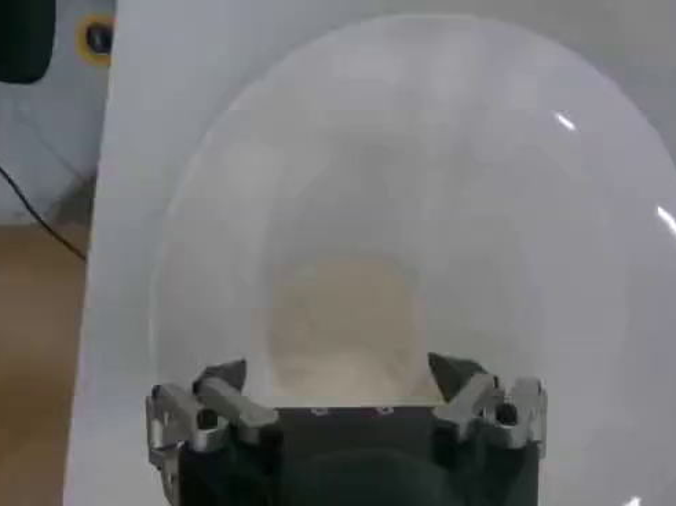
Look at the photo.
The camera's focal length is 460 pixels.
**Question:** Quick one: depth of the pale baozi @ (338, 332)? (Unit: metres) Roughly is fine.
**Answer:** It's about 0.26 metres away.

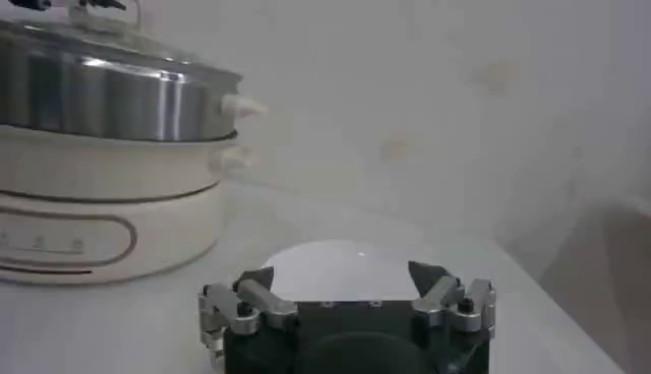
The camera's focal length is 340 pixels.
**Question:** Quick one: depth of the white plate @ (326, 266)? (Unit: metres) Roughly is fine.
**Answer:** It's about 0.43 metres away.

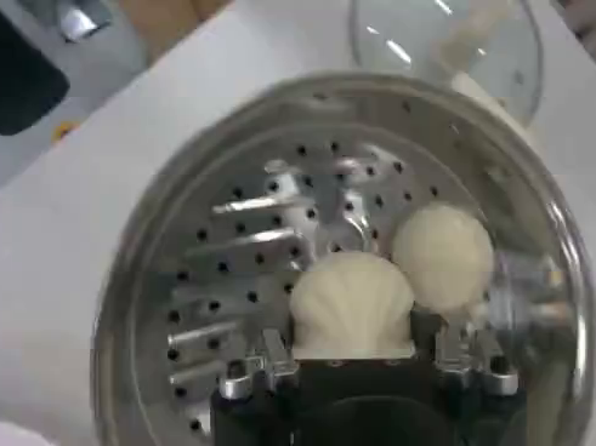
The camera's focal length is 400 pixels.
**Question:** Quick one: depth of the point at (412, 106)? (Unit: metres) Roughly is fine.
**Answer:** It's about 0.25 metres away.

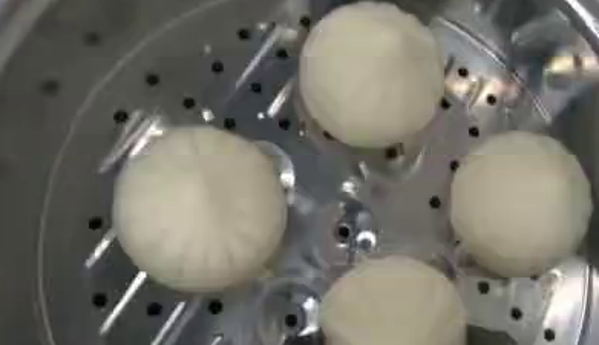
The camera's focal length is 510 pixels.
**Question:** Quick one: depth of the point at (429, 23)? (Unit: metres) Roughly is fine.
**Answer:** It's about 0.29 metres away.

